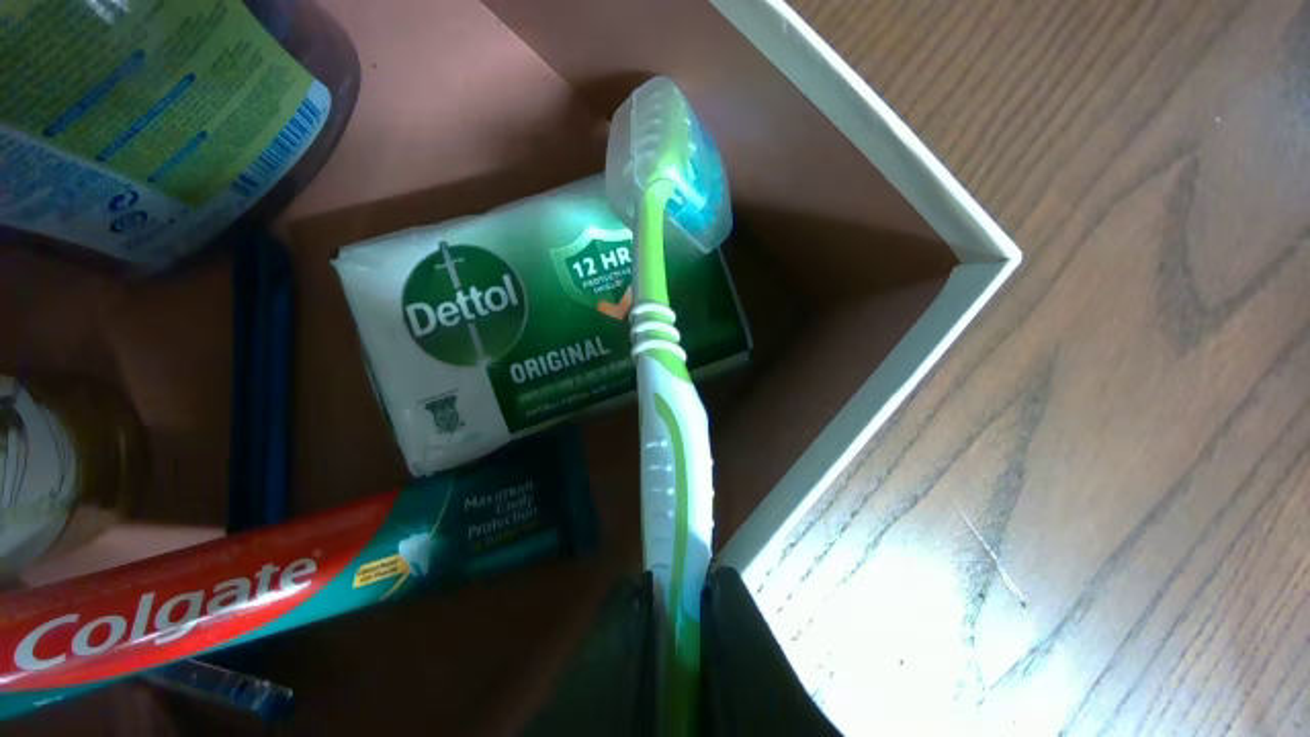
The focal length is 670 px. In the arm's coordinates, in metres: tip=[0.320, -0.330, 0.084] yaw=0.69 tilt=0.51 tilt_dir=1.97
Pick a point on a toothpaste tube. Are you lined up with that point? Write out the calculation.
Toothpaste tube: pixel (494, 514)
Spot straight below the gripper: (609, 505)
Offset right in the picture ≈ -0.028 m
Offset up in the picture ≈ 0.001 m
Picture right, in the arm's axes = (cos(yaw), sin(yaw)) = (cos(0.69), sin(0.69)) = (0.771, 0.637)
Picture up, in the arm's axes = (-sin(yaw), cos(yaw)) = (-0.637, 0.771)
Move = offset right · picture right + offset up · picture up = -0.028 · (0.771, 0.637) + 0.001 · (-0.637, 0.771) = (-0.022, -0.017) m
Goal = tip + move = (0.320, -0.330) + (-0.022, -0.017) = (0.298, -0.347) m
Length of the move = √((-0.022)² + (-0.017)²) = 0.028 m
Lined up (within 0.02 m)? 0.028 ≥ 0.02, so no
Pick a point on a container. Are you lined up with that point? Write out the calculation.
Container: pixel (870, 256)
Spot straight below the gripper: (609, 505)
Offset right in the picture ≈ 0.050 m
Offset up in the picture ≈ 0.060 m
Picture right, in the arm's axes = (cos(yaw), sin(yaw)) = (cos(0.69), sin(0.69)) = (0.771, 0.637)
Picture up, in the arm's axes = (-sin(yaw), cos(yaw)) = (-0.637, 0.771)
Move = offset right · picture right + offset up · picture up = 0.050 · (0.771, 0.637) + 0.060 · (-0.637, 0.771) = (0.000, 0.078) m
Goal = tip + move = (0.320, -0.330) + (0.000, 0.078) = (0.320, -0.252) m
Length of the move = √(0.000² + 0.078²) = 0.078 m
Lined up (within 0.02 m)? 0.078 ≥ 0.02, so no
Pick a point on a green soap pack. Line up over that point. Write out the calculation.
Green soap pack: pixel (488, 295)
Spot straight below the gripper: (609, 505)
Offset right in the picture ≈ -0.030 m
Offset up in the picture ≈ 0.050 m
Picture right, in the arm's axes = (cos(yaw), sin(yaw)) = (cos(0.69), sin(0.69)) = (0.771, 0.637)
Picture up, in the arm's axes = (-sin(yaw), cos(yaw)) = (-0.637, 0.771)
Move = offset right · picture right + offset up · picture up = -0.030 · (0.771, 0.637) + 0.050 · (-0.637, 0.771) = (-0.055, 0.019) m
Goal = tip + move = (0.320, -0.330) + (-0.055, 0.019) = (0.265, -0.311) m
Length of the move = √((-0.055)² + 0.019²) = 0.058 m
Lined up before moving (within 0.02 m)? 0.058 ≥ 0.02, so no
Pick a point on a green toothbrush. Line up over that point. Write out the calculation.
Green toothbrush: pixel (666, 183)
Spot straight below the gripper: (609, 505)
Offset right in the picture ≈ 0.007 m
Offset up in the picture ≈ 0.071 m
Picture right, in the arm's axes = (cos(yaw), sin(yaw)) = (cos(0.69), sin(0.69)) = (0.771, 0.637)
Picture up, in the arm's axes = (-sin(yaw), cos(yaw)) = (-0.637, 0.771)
Move = offset right · picture right + offset up · picture up = 0.007 · (0.771, 0.637) + 0.071 · (-0.637, 0.771) = (-0.040, 0.059) m
Goal = tip + move = (0.320, -0.330) + (-0.040, 0.059) = (0.280, -0.271) m
Length of the move = √((-0.040)² + 0.059²) = 0.071 m
Lined up before moving (within 0.02 m)? 0.071 ≥ 0.02, so no
